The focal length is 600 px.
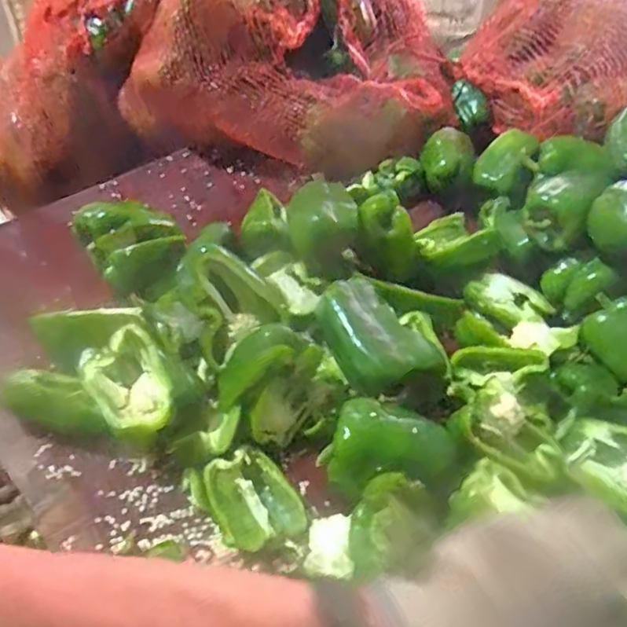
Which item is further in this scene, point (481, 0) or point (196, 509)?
point (481, 0)

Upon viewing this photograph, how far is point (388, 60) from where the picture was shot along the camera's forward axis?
812 mm

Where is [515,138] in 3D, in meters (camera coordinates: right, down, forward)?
(0.249, -0.216, 0.741)

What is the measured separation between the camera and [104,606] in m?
0.257

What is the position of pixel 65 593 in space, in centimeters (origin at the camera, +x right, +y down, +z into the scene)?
(-10.5, 11.9, 25.4)

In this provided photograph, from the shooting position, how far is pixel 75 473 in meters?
0.491

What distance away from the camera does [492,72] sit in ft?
2.744

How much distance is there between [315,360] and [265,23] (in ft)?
1.530

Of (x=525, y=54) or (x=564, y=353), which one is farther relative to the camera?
(x=525, y=54)

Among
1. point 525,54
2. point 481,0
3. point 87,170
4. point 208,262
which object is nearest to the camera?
point 208,262

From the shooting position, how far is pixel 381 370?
489mm

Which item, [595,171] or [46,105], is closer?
[595,171]

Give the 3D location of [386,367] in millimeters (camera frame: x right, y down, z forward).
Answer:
(59, 44, 487)

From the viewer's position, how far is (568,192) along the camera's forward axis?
1.962ft

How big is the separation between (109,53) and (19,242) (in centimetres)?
35.5

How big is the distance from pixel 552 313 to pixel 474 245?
10.5 centimetres

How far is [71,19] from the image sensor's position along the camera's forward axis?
83.5 centimetres

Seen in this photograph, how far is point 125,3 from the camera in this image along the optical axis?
806mm

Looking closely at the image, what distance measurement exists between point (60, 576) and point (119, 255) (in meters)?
0.370

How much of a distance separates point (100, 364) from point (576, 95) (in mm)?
593

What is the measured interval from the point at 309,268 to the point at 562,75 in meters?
0.388

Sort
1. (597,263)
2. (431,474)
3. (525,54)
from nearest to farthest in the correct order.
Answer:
(431,474)
(597,263)
(525,54)

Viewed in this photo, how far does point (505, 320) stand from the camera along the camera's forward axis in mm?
611
